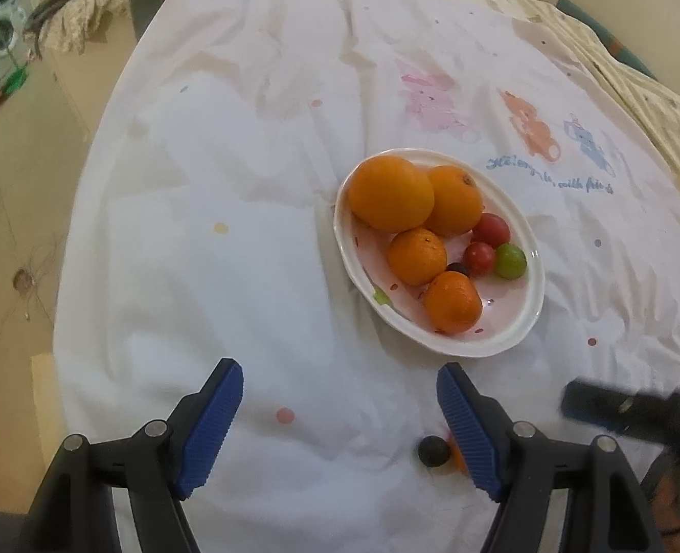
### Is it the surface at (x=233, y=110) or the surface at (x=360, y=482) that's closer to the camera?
The surface at (x=360, y=482).

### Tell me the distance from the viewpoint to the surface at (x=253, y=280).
Approximately 19.7 centimetres.

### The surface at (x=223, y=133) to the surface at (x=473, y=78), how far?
Approximately 37.0 centimetres.

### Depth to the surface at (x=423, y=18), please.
Approximately 43.7 centimetres.

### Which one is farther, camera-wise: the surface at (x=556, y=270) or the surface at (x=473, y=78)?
The surface at (x=473, y=78).

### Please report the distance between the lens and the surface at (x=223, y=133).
Approximately 24.0 centimetres.

